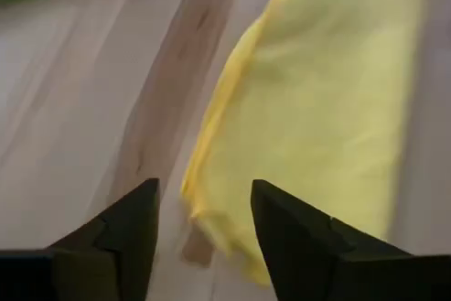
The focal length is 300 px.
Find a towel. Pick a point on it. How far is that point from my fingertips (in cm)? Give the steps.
Where the fingertips would meet: pixel (211, 194), depth ≈ 11.0 cm
Towel: pixel (319, 112), depth ≈ 24.2 cm
Forward = object depth - fingertip depth = 24.2 - 11.0 = 13.2 cm
Right of the fingertips ≈ 10.1 cm
Down from the fingertips ≈ -4.3 cm
Total distance = sqrt(forward^2 + right^2 + down^2) = sqrt(13.2^2 + 10.1^2 + (-4.3)^2) = 17.2 cm
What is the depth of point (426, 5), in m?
0.287
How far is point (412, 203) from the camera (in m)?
0.229
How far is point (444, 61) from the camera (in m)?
0.269
